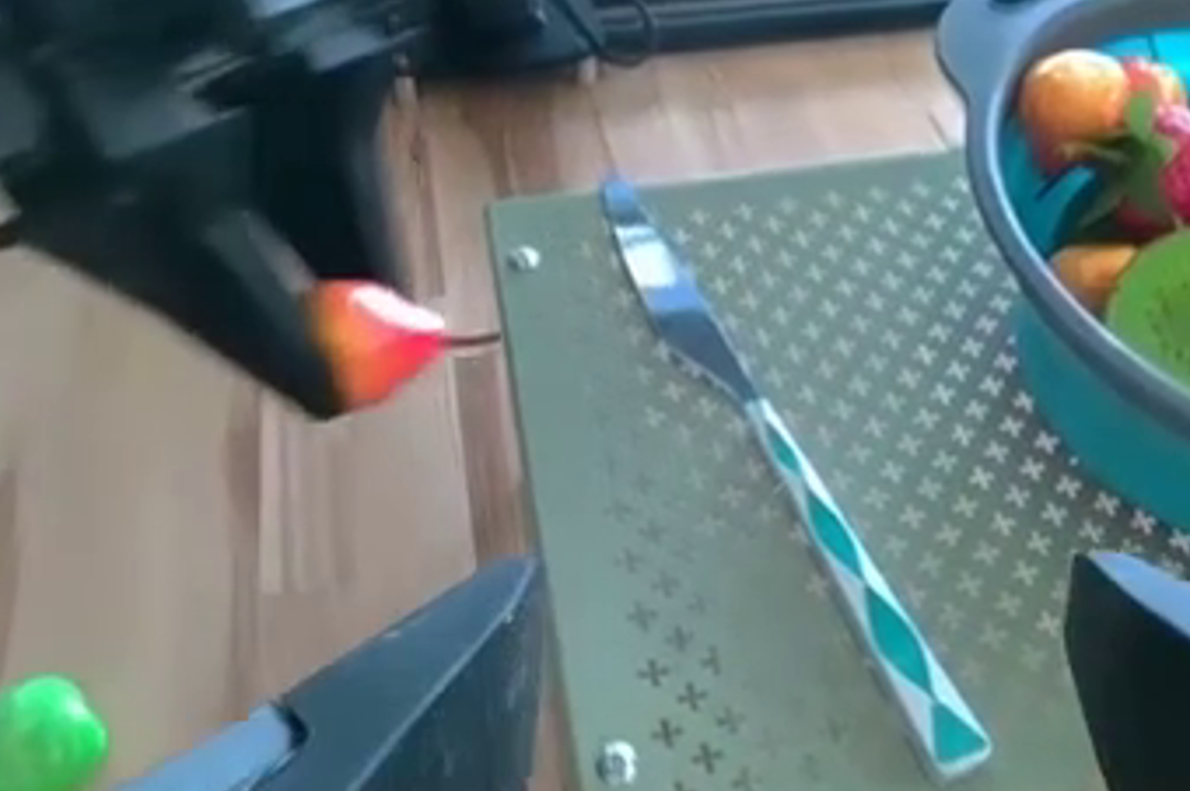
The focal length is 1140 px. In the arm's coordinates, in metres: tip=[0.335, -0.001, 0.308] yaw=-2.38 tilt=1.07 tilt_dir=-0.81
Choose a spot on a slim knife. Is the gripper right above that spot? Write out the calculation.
Slim knife: at (799, 484)
Spot straight below the gripper: below the picture
Gap right in the picture ≈ 0.010 m
Gap up in the picture ≈ 0.128 m
Picture right, in the arm's axes = (cos(yaw), sin(yaw)) = (cos(-2.38), sin(-2.38)) = (-0.724, -0.690)
Picture up, in the arm's axes = (-sin(yaw), cos(yaw)) = (0.690, -0.724)
Move = gap right × picture right + gap up × picture up = 0.010 × (-0.724, -0.690) + 0.128 × (0.690, -0.724) = (0.081, -0.100) m
New position = tip + move = (0.335, -0.001) + (0.081, -0.100) = (0.416, -0.101) m
Distance to move = √(0.081² + (-0.100)²) = 0.129 m
Lined up (within 0.02 m)? 0.129 ≥ 0.02, so no
